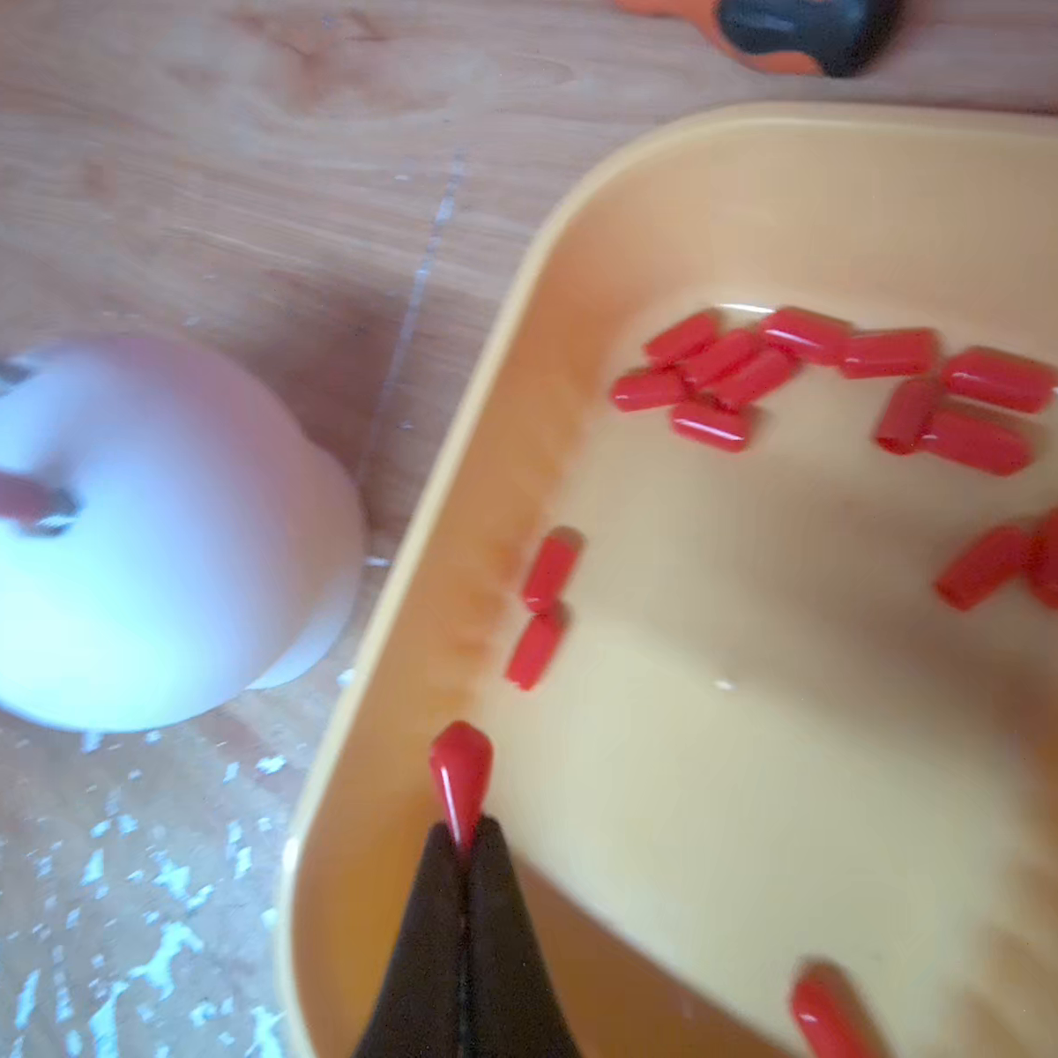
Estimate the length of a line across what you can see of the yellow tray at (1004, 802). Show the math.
True span ≈ 20.1 cm
Opposite edges: (804, 105), (804, 957)
Span in the image = 957 - 105 = 852 px
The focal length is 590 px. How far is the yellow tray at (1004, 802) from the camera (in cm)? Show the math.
Depth = focal length · true span / span in the image = 590 · 20.1 / 852 = 13.9 cm
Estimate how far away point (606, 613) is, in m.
0.20
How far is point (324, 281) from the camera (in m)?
0.28
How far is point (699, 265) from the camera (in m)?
0.19
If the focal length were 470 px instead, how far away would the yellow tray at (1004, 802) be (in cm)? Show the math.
Depth = focal length · true span / span in the image = 470 · 20.1 / 852 = 11.1 cm
